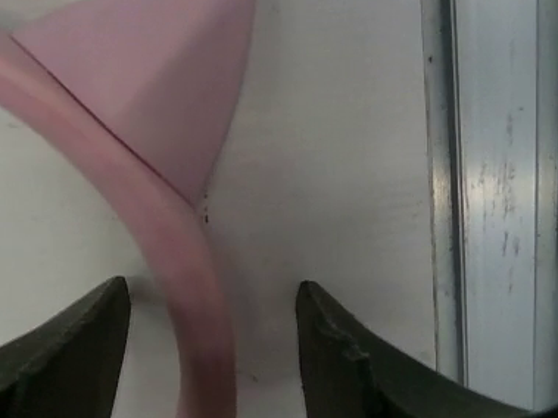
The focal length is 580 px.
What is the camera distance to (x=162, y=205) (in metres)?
0.123

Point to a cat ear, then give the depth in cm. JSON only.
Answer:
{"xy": [171, 59], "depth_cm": 12.0}

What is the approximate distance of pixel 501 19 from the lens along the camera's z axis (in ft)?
0.437

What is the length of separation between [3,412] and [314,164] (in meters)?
0.090

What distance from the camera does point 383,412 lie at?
72 millimetres

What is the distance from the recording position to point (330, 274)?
149 mm

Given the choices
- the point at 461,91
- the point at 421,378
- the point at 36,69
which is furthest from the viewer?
the point at 461,91

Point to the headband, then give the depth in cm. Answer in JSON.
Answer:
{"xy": [190, 298], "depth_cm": 13.0}

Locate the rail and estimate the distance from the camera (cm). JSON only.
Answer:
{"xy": [514, 118], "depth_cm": 14.1}

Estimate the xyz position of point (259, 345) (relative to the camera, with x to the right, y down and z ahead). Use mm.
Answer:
(-5, 37, 155)

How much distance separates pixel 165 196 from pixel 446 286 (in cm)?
7.7

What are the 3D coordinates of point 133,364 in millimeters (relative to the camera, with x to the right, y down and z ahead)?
(-40, 43, 154)

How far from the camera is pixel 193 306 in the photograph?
131mm

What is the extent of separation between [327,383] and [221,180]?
0.058 metres

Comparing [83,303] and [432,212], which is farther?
[432,212]

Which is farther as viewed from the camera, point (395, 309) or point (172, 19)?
point (395, 309)

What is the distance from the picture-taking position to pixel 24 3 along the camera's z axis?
0.125 metres

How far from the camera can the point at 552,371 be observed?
0.167 m

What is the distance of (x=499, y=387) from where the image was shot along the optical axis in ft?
0.540
